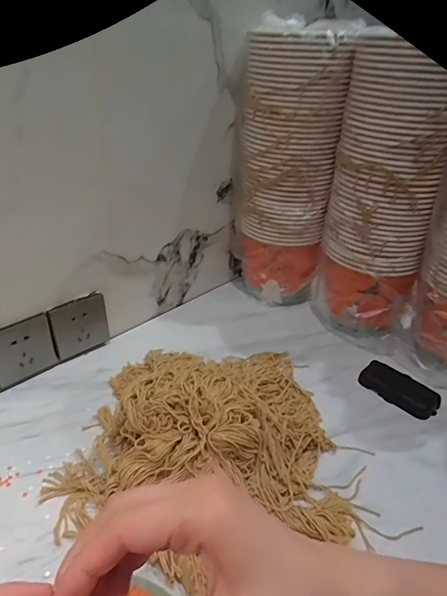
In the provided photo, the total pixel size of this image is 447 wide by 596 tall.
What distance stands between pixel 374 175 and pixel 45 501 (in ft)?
1.898

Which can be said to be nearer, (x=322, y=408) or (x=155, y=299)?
(x=322, y=408)

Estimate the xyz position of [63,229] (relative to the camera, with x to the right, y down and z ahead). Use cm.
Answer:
(-21.5, -9.2, 58.5)

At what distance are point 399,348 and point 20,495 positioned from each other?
1.816 ft

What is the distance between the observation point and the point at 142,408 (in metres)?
0.490

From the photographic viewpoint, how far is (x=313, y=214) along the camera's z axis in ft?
2.303

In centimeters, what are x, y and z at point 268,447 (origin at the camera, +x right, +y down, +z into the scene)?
(5.0, 16.5, 48.4)

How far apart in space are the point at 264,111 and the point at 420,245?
302mm

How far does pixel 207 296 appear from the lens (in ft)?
2.789

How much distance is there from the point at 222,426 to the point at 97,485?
0.154 metres

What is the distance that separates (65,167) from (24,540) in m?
0.428

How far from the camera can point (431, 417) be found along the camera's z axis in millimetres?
585

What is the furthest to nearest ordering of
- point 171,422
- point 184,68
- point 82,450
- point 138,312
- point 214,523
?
point 138,312 → point 184,68 → point 82,450 → point 171,422 → point 214,523

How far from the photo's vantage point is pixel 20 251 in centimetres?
55.3

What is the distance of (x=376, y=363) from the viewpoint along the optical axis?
648 millimetres

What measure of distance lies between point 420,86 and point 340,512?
0.515 m

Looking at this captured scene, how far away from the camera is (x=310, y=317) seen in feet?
2.633

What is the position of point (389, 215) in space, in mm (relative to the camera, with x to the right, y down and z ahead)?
(233, -116, 614)

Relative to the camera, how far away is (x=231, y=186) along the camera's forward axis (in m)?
0.782

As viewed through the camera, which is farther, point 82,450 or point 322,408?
point 322,408

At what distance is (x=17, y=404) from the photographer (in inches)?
23.04

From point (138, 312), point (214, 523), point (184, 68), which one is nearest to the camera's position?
point (214, 523)

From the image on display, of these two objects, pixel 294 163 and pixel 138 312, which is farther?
pixel 138 312
